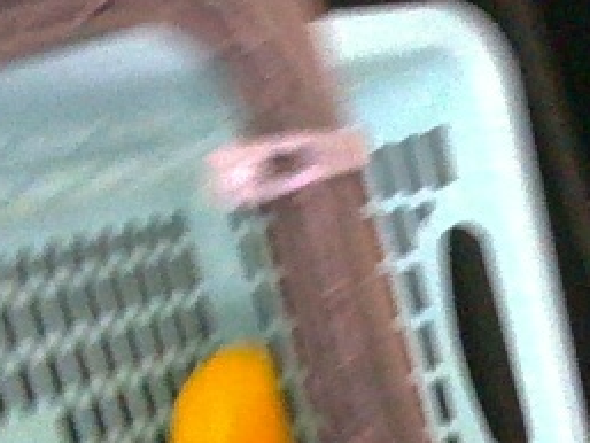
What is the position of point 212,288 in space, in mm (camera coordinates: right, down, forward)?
(-42, 36, 497)

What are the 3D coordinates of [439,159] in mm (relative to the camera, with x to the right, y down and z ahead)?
(61, -26, 382)

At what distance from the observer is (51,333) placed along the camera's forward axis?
1.442ft

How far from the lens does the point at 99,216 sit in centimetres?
46.5

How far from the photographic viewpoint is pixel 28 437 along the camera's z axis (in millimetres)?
426

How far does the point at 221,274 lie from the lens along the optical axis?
50.1cm

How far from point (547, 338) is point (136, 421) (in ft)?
0.68

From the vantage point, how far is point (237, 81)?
0.587 ft

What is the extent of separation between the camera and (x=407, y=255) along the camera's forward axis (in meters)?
0.42

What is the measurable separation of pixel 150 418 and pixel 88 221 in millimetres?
100

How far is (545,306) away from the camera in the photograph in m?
0.37

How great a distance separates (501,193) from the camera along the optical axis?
0.36 meters

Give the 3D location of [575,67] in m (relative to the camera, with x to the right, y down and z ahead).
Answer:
(0.207, -0.115, 0.667)

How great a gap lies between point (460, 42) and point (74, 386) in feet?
0.78

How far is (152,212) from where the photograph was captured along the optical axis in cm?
48.4
